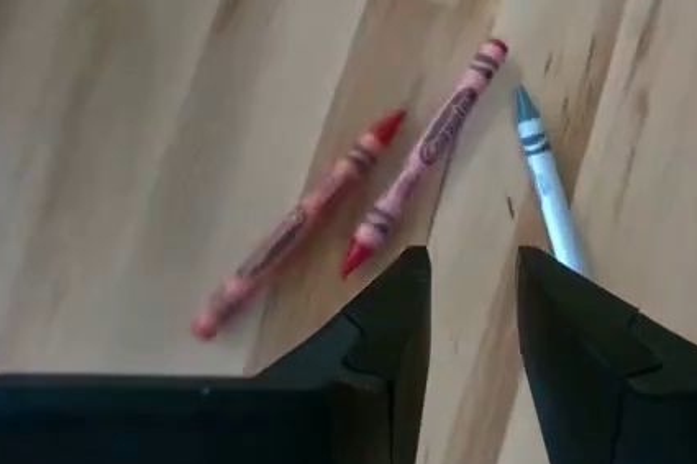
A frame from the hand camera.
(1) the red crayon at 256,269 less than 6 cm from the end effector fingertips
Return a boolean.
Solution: false
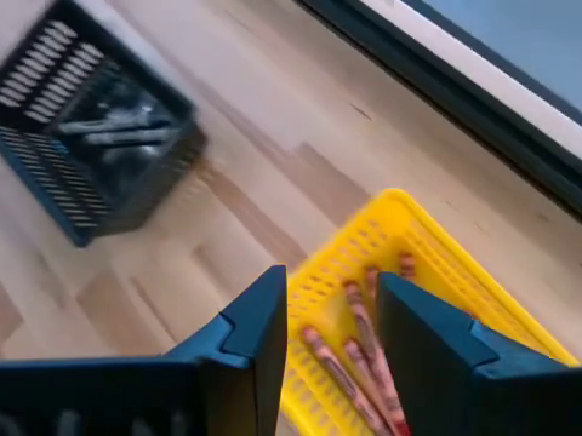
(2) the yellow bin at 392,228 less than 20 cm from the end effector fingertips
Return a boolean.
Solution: true
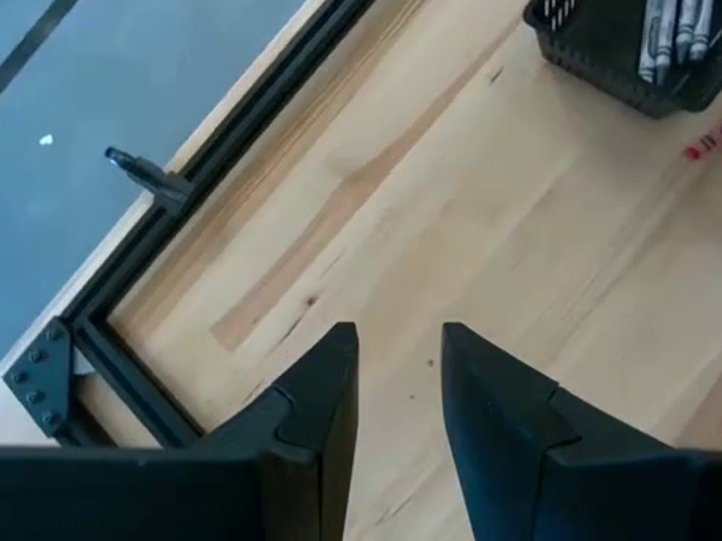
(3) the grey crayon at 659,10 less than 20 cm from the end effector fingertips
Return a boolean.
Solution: false
